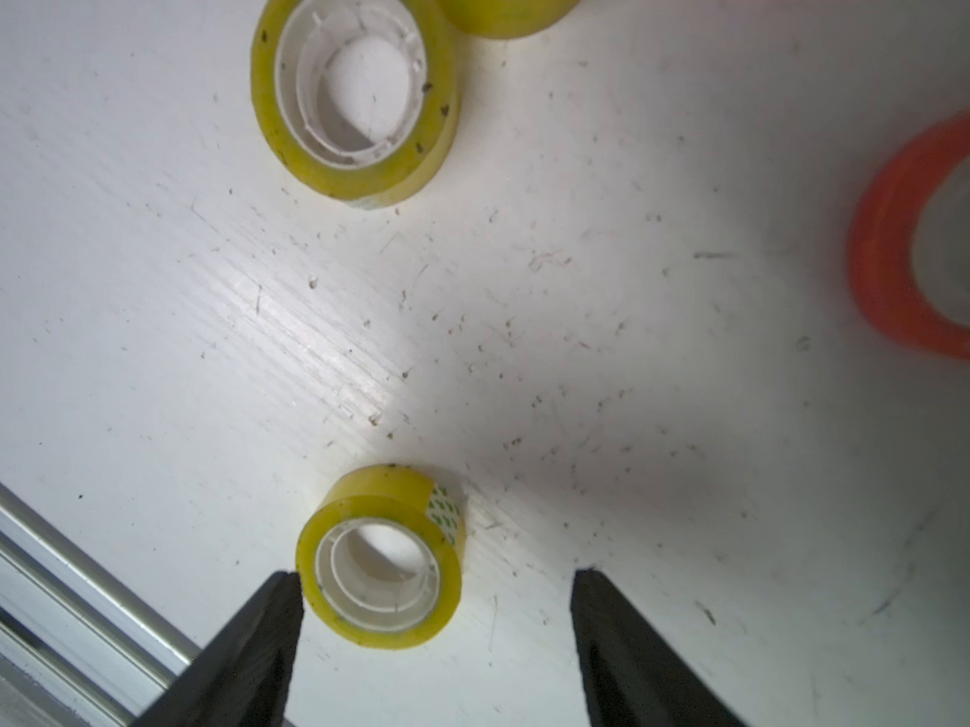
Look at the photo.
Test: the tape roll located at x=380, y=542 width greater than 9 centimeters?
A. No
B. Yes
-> A
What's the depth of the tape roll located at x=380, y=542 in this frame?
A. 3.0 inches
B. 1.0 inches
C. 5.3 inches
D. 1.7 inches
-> C
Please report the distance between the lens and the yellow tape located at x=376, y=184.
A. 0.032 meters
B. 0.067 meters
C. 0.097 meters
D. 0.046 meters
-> C
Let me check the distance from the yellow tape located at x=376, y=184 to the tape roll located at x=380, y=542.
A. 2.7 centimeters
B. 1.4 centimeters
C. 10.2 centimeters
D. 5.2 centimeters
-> C
